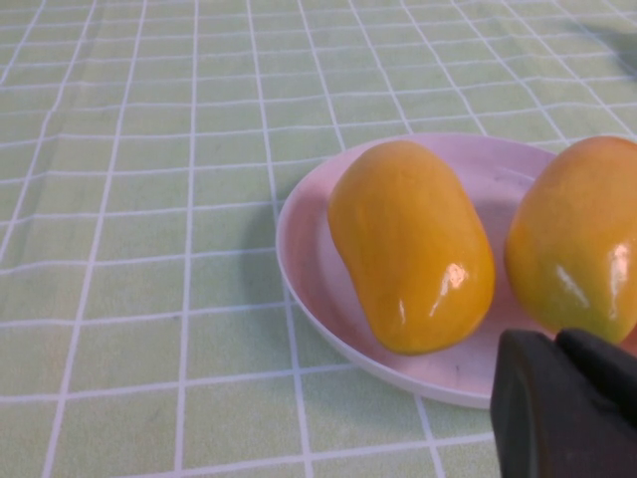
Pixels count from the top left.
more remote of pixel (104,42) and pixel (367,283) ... Pixel (104,42)
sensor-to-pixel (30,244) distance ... 12.6 inches
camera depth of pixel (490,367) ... 10.1 inches
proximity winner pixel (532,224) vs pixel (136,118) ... Pixel (532,224)
